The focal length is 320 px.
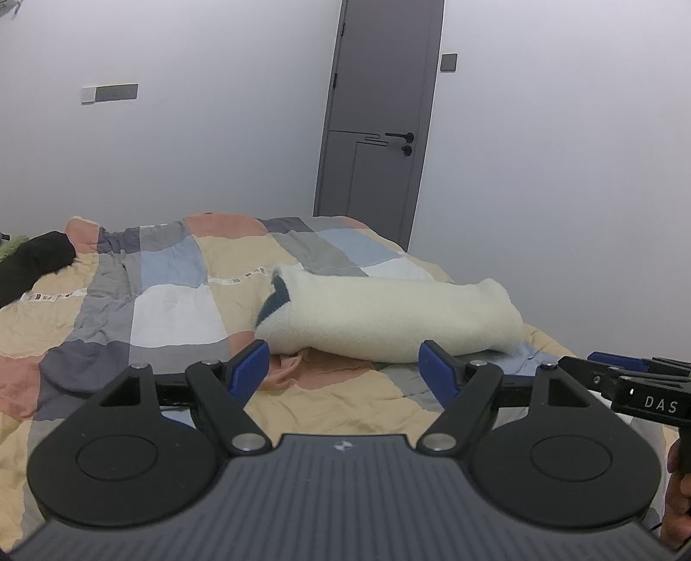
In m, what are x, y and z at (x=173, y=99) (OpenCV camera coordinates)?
(-1.044, -1.037, 1.476)

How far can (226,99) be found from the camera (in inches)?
65.28

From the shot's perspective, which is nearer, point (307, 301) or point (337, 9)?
point (307, 301)

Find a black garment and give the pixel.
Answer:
[34, 263]

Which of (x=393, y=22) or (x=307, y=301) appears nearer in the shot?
(x=307, y=301)

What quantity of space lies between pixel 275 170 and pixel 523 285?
65.68 inches

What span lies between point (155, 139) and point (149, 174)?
0.703 feet

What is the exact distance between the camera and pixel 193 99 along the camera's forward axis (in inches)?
60.90

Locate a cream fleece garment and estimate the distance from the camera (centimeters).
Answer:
(388,314), 50.8 centimeters

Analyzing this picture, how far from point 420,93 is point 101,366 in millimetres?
1590

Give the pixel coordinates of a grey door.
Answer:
(380, 116)

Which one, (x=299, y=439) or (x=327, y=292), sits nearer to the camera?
(x=299, y=439)

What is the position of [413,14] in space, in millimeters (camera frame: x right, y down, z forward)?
(328, -1388, 1274)

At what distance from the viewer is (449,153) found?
1285mm

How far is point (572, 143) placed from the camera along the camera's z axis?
0.831 m

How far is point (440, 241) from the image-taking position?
4.605 ft

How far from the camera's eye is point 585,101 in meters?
0.745

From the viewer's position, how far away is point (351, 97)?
1802mm

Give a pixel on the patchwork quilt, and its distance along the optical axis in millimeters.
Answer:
(172,311), 543 millimeters

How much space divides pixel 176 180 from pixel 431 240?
1515 mm

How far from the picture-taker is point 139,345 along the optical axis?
1.434 feet
